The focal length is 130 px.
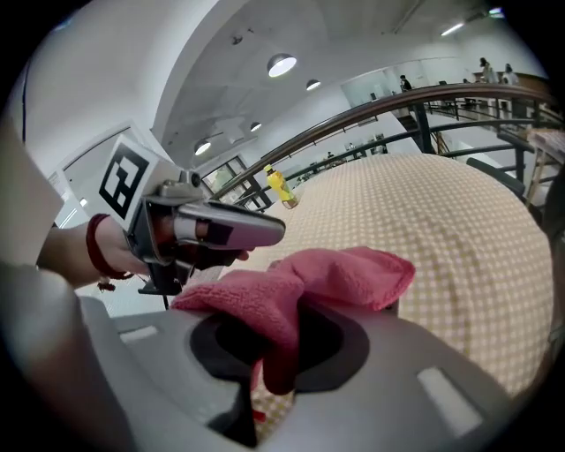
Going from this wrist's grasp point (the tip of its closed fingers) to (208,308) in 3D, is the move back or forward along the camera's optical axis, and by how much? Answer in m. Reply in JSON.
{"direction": "back", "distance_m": 0.032}

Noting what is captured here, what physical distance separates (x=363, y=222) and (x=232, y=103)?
21.192ft

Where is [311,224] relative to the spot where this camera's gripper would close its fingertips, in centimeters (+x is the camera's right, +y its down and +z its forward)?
(11.0, -5.1, 38.4)

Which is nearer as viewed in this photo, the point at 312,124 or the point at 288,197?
the point at 288,197

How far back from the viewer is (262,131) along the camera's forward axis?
656.5cm

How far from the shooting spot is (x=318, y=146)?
6661mm

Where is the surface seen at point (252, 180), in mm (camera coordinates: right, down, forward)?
(-351, -499, 1465)

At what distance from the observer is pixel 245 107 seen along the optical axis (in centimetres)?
468.1

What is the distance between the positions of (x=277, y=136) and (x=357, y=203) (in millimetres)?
7974

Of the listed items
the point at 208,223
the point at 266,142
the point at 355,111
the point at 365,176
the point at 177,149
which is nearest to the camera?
the point at 208,223

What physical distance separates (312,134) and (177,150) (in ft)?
17.26

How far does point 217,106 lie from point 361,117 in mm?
5595

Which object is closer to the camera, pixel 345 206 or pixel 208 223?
pixel 208 223

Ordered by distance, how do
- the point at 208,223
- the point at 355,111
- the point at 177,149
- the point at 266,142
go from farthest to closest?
the point at 266,142
the point at 177,149
the point at 355,111
the point at 208,223

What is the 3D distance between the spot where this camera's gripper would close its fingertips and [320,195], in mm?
566

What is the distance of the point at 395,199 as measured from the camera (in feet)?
1.07

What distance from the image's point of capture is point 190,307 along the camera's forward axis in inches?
2.87

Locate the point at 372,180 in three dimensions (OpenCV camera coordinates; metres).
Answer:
(0.352, -0.174, 0.462)

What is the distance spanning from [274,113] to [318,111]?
221.9 cm

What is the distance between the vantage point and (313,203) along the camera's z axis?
23.37 inches

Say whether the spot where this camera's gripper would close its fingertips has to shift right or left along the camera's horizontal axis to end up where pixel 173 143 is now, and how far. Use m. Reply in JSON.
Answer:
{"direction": "left", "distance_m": 3.732}

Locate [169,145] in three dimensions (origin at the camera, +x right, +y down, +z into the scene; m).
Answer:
(-3.827, -2.639, 3.248)

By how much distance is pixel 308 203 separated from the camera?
62.0 cm

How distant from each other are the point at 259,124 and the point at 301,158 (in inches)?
118.58

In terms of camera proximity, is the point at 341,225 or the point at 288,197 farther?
the point at 288,197

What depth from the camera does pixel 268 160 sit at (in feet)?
3.66

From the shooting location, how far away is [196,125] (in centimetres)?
364.5
